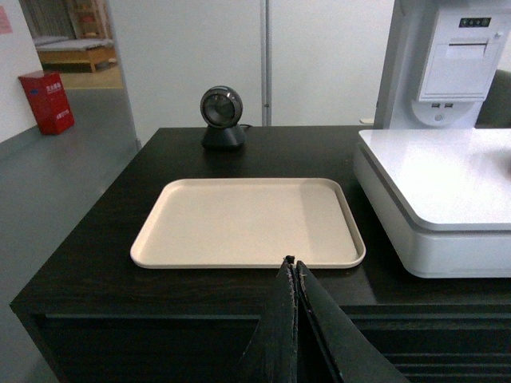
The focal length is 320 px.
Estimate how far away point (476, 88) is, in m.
0.57
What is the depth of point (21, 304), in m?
0.36
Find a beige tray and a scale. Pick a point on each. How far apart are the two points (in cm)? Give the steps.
Beige tray: at (229, 223), depth ≈ 48.6 cm
Scale: at (441, 40), depth ≈ 52.9 cm
Gap in the image plane ≈ 45.8 cm
Depth gap = 52.9 - 48.6 = 4.3 cm
Total distance = √(gap in the image plane² + depth gap²) = √(45.8² + 4.3²) = 46.0 cm
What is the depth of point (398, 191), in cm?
38.8
